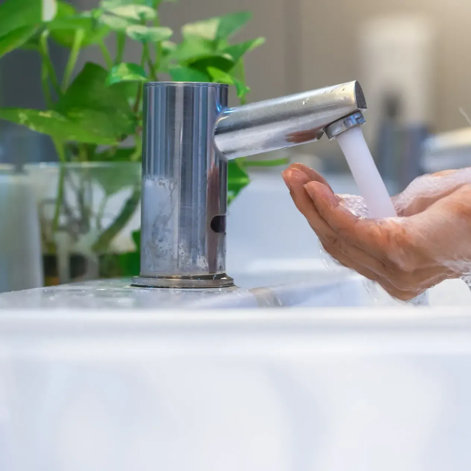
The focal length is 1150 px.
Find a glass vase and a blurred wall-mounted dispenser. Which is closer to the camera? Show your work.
Glass vase: pixel (88, 218), depth: about 84.4 cm
Blurred wall-mounted dispenser: pixel (397, 91), depth: about 160.6 cm
Compare the depths: 84.4 < 160.6
Answer: glass vase
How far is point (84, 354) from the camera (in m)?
0.53
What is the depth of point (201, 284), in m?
0.73
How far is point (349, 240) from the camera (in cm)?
68.8
